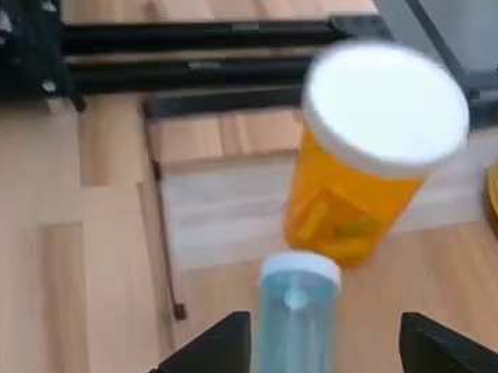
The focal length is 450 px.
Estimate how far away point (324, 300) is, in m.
0.139
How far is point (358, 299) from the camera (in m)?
0.162
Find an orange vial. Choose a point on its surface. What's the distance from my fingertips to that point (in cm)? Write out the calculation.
Where the fingertips would meet: pixel (335, 327), depth: about 10.9 cm
Orange vial: pixel (385, 102), depth: about 11.8 cm
Forward = object depth - fingertip depth = 11.8 - 10.9 = 0.9 cm
Right of the fingertips: about 1.4 cm
Down from the fingertips: about -5.8 cm
Distance = sqrt(forward^2 + right^2 + down^2) = sqrt(0.9^2 + 1.4^2 + (-5.8)^2) = 6.0 cm
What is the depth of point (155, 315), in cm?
30.0
